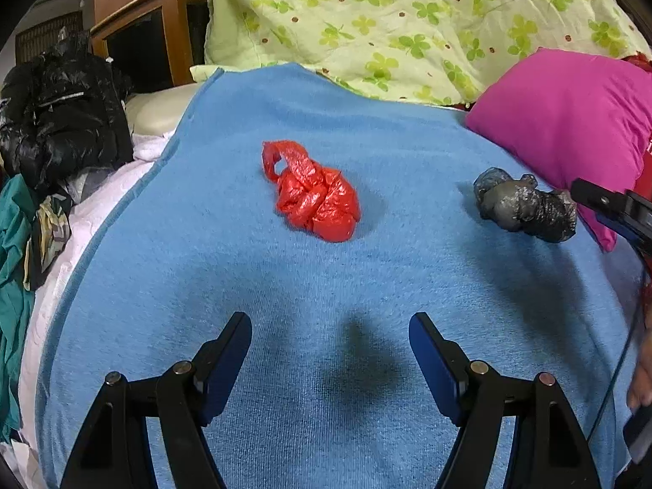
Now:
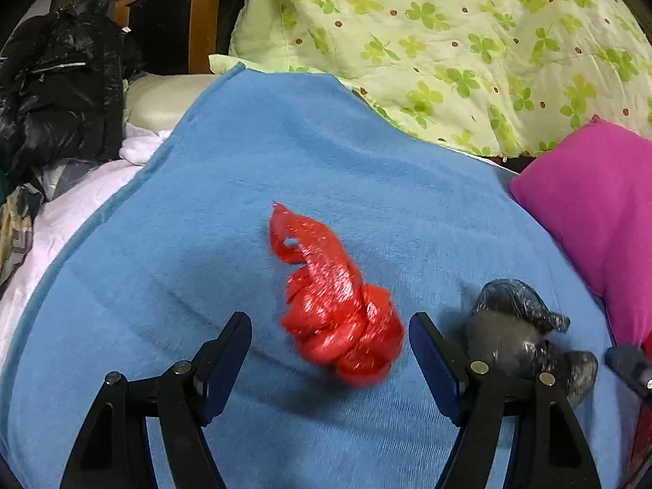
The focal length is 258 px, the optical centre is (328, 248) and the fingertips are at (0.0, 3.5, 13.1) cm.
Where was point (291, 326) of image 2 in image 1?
[282, 205]
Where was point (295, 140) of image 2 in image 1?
[275, 116]
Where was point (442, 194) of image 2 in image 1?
[396, 131]
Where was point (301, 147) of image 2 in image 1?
[280, 119]
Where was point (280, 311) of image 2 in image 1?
[275, 203]
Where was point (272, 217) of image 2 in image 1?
[263, 152]
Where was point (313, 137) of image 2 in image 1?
[287, 111]
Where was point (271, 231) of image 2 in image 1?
[264, 163]
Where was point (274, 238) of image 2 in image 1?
[267, 168]
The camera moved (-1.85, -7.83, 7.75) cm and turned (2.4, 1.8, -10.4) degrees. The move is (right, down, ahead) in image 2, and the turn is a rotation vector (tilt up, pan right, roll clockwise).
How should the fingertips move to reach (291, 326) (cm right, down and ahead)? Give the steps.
Same point in image 1: (282, 205)
Lens distortion: small
Without the rotation = (282, 205) rotated by (-2.4, -1.8, 10.4) degrees = (282, 207)
Shift in y = 207 − 326 = -119 px
Pixels from centre = 207 − 248 = -41 px
Depth = (focal length × move down − pixels from centre × move ahead) ÷ shift = (258 × (-7.83) − (-41) × 7.75) ÷ (-119) = (-2020.14 − (-317.75)) ÷ (-119) = -1702.39 ÷ (-119) = 14.3 cm
Right of the camera ≈ -2.1 cm
Down from the camera ≈ 4.5 cm
From the fingertips = (right, down, depth) − fingertips = (-2.1, 4.5, 14.3) − (0.0, 3.5, 13.1) = (-2.1, 1.0, 1.2) cm
Is that point where the fingertips would close? maybe
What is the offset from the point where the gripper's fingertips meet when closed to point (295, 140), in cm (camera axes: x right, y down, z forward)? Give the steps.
Same point in image 1: (275, 116)
Lens distortion: too large to triangulate
Estimated depth ≈ 32.1 cm
Right of the camera ≈ -4.4 cm
Down from the camera ≈ -14.5 cm
From the fingertips = (right, down, depth) − fingertips = (-4.4, -14.5, 32.1) − (0.0, 3.5, 13.1) = (-4.4, -18.0, 19.0) cm
Is that point where the fingertips would close? no
